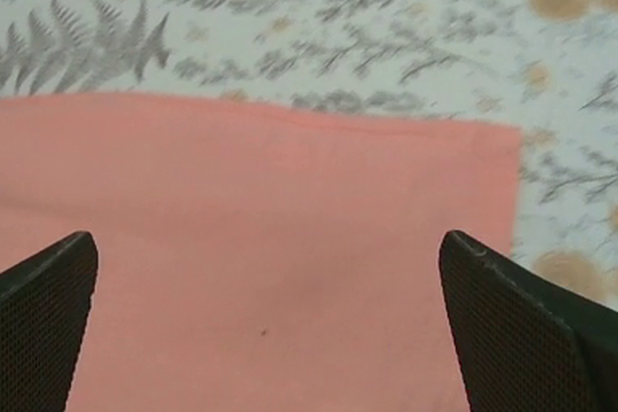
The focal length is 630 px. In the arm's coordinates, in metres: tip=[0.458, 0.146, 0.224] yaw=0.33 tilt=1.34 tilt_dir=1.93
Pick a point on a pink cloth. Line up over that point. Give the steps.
Pink cloth: pixel (266, 391)
Where the gripper would land: (327, 380)
Offset right in the image ≈ -0.034 m
Offset up in the image ≈ -0.005 m
Image right, in the arm's axes = (cos(yaw), sin(yaw)) = (cos(0.33), sin(0.33)) = (0.946, 0.324)
Image up, in the arm's axes = (-sin(yaw), cos(yaw)) = (-0.324, 0.946)
Move = offset right * image right + offset up * image up = -0.034 * (0.946, 0.324) + (-0.005) * (-0.324, 0.946) = (-0.031, -0.016) m
New position = tip + move = (0.458, 0.146) + (-0.031, -0.016) = (0.427, 0.130) m
Length of the move = sqrt((-0.031)^2 + (-0.016)^2) = 0.035 m
Lined up already (within 0.02 m)? 0.035 >= 0.02, so no
